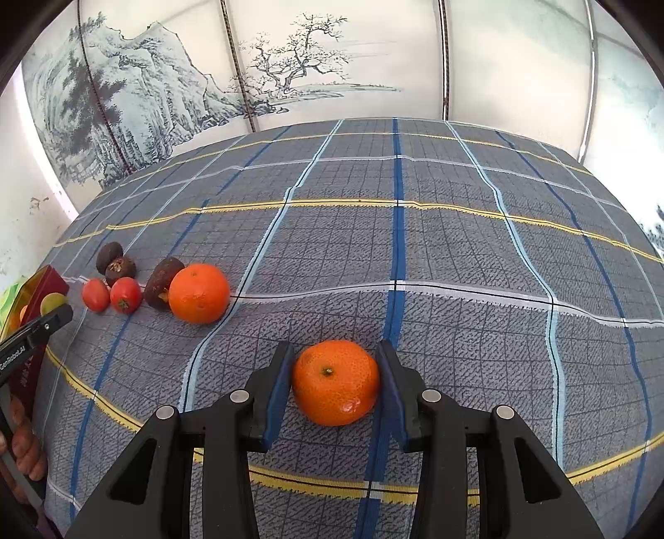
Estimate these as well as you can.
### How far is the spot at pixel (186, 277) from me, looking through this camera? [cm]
Around 13.9cm

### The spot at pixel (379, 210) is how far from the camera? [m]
Around 0.209m

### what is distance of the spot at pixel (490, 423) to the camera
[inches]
Around 2.4in

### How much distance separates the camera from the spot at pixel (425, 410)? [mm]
Around 69mm

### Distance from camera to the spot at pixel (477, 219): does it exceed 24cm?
No

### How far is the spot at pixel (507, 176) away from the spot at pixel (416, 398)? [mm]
Around 297mm

